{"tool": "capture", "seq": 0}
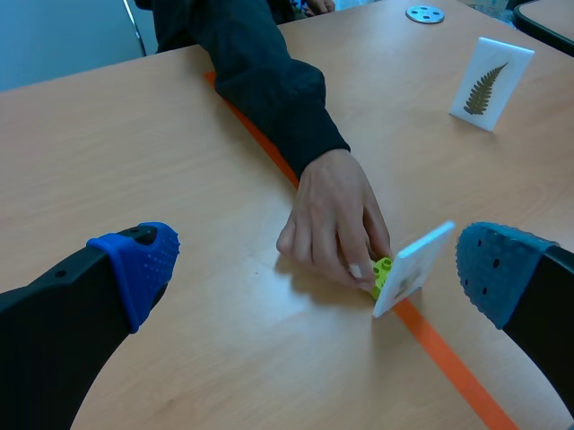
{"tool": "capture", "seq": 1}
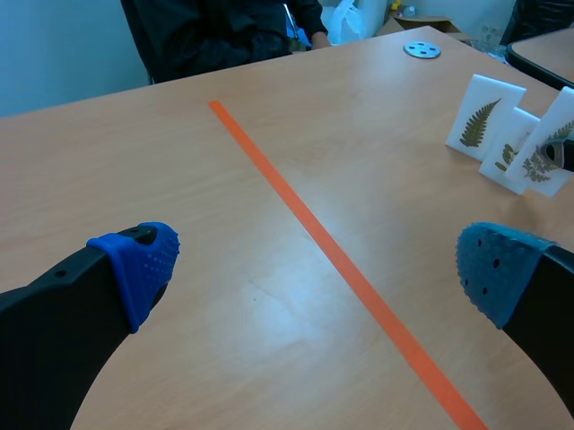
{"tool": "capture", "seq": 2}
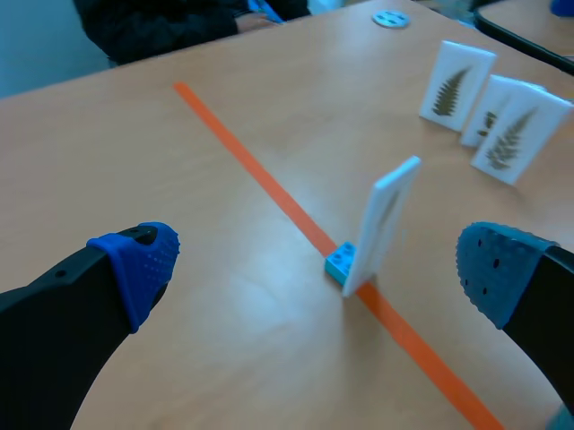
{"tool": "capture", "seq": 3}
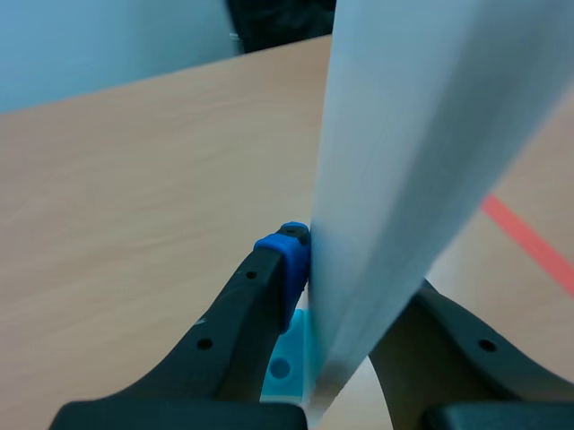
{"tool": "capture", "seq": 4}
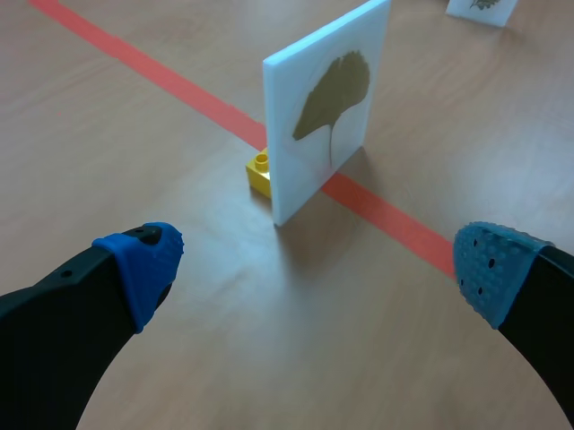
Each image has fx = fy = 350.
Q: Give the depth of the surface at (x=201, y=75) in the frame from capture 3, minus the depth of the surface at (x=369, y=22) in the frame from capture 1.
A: -136.4 centimetres
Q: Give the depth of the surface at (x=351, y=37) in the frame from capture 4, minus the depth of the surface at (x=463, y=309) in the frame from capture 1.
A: -18.4 centimetres
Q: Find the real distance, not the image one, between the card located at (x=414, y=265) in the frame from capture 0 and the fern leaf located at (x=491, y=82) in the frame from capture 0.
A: Approx. 31.7 centimetres
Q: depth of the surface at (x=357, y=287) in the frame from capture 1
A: Approx. 35.4 centimetres
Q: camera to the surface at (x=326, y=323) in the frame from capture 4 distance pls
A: Approx. 17.9 centimetres
